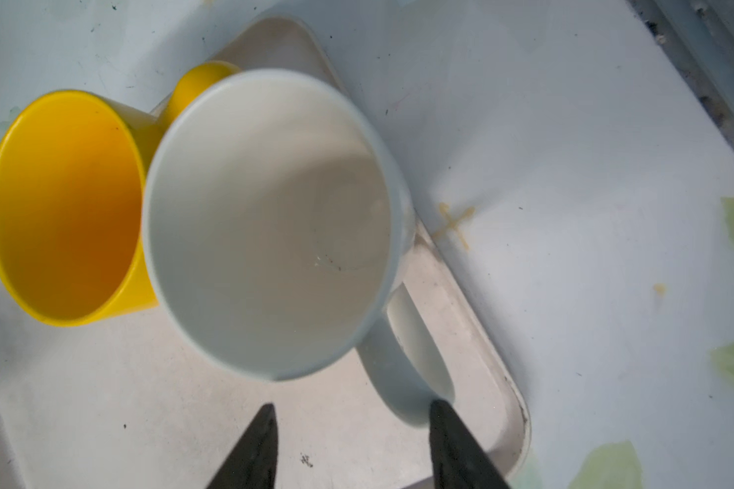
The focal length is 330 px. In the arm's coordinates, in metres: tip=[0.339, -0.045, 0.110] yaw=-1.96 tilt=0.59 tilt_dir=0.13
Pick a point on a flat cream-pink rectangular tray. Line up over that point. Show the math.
Flat cream-pink rectangular tray: at (98, 407)
Spot straight below the gripper: (399, 331)
Offset right in the image ≈ -0.224 m
Offset up in the image ≈ -0.069 m
Image right, in the arm's axes = (cos(yaw), sin(yaw)) = (cos(-1.96), sin(-1.96)) = (-0.379, -0.925)
Image up, in the arm's axes = (-sin(yaw), cos(yaw)) = (0.925, -0.379)
Move = offset right × image right + offset up × image up = -0.224 × (-0.379, -0.925) + (-0.069) × (0.925, -0.379) = (0.021, 0.233) m
New position = tip + move = (0.339, -0.045) + (0.021, 0.233) = (0.360, 0.188) m
Distance to move = √(0.021² + 0.233²) = 0.234 m
Lined up to begin with (within 0.02 m)? 0.234 ≥ 0.02, so no
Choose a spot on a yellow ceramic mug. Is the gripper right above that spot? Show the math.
Yellow ceramic mug: at (67, 206)
Spot straight below the gripper: (399, 331)
Offset right in the image ≈ -0.134 m
Offset up in the image ≈ 0.062 m
Image right, in the arm's axes = (cos(yaw), sin(yaw)) = (cos(-1.96), sin(-1.96)) = (-0.379, -0.925)
Image up, in the arm's axes = (-sin(yaw), cos(yaw)) = (0.925, -0.379)
Move = offset right × image right + offset up × image up = -0.134 × (-0.379, -0.925) + 0.062 × (0.925, -0.379) = (0.108, 0.100) m
New position = tip + move = (0.339, -0.045) + (0.108, 0.100) = (0.447, 0.055) m
Distance to move = √(0.108² + 0.100²) = 0.147 m
Lined up (within 0.02 m)? 0.147 ≥ 0.02, so no
